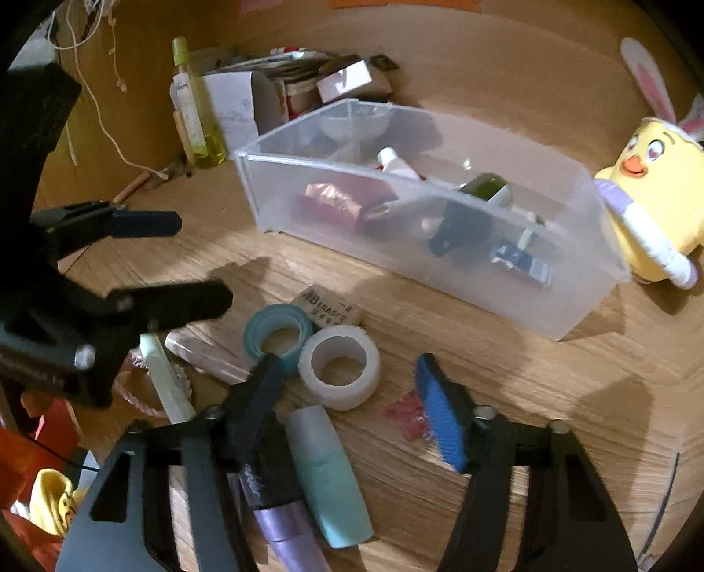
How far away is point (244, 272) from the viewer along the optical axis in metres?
0.20

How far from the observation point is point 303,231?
20.4cm

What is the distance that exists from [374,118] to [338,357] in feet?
0.81

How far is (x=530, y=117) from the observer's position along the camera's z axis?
8.97 inches

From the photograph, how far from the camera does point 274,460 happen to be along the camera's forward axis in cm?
9.6

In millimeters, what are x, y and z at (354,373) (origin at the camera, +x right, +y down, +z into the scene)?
(4, 45, 144)

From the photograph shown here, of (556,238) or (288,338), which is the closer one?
(556,238)

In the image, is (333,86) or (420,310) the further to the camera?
(333,86)

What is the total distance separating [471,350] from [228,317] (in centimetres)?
15.7

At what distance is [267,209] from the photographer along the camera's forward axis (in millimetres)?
202

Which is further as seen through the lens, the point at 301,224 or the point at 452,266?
the point at 301,224

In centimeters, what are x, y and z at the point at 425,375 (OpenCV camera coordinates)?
(3.1, 3.4, 10.2)

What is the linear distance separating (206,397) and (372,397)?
9.6 centimetres

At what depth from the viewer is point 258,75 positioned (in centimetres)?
22.4

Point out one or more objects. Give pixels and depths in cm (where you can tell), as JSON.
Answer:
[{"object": "white tape roll", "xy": [339, 372], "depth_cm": 14.5}, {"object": "pink clip", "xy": [406, 416], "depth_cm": 12.6}, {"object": "green bottle", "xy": [486, 188], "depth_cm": 18.6}, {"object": "teal tape roll", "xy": [276, 334], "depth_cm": 16.1}, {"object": "clear plastic bin", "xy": [440, 268]}, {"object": "eraser", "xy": [330, 308], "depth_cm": 15.9}]

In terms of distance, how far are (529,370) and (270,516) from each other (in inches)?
6.23

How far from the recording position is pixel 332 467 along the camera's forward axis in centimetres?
10.1

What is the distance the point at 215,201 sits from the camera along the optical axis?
27.1cm
